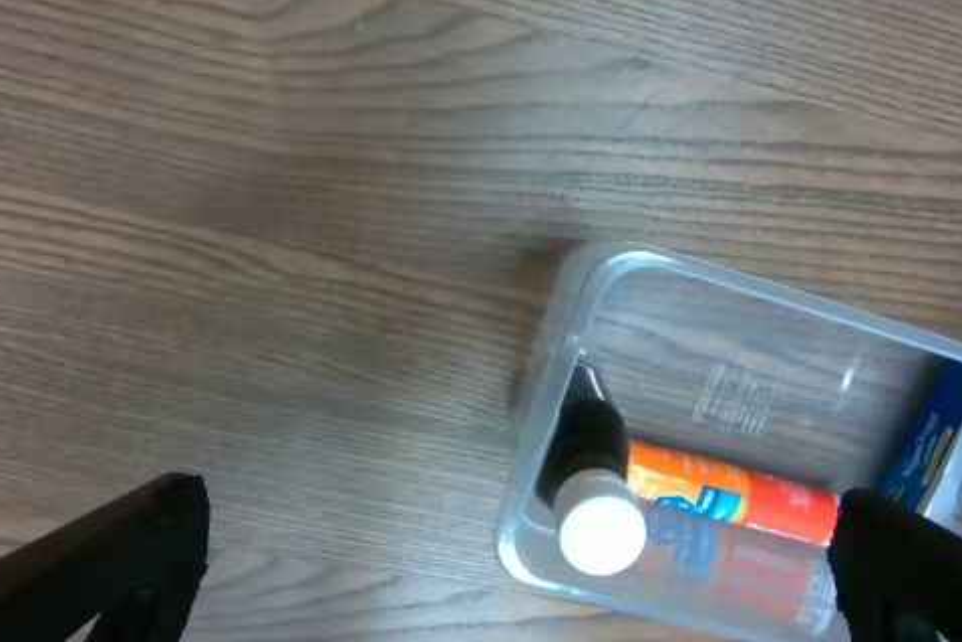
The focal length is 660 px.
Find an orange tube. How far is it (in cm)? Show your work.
Pixel: (697, 484)
Opposite edges: (724, 519), (736, 468)
Span in the image = √((736 - 724)² + (519 - 468)²) = 52 px
Real span ≈ 2.5 cm
Depth = focal length · real span / span in the image = 660 · 2.5 / 52 = 31.7 cm
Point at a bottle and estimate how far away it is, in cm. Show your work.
Pixel: (584, 492)
Opposite edges: (540, 479), (627, 462)
Span in the image = √((627 - 540)² + (479 - 462)²) = 89 px
Real span ≈ 3.3 cm
Depth = focal length · real span / span in the image = 660 · 3.3 / 89 = 24.5 cm
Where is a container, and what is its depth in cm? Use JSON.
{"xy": [763, 377], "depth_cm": 33.9}
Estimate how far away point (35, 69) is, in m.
0.28
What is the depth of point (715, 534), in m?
0.33
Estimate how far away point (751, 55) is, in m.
0.31
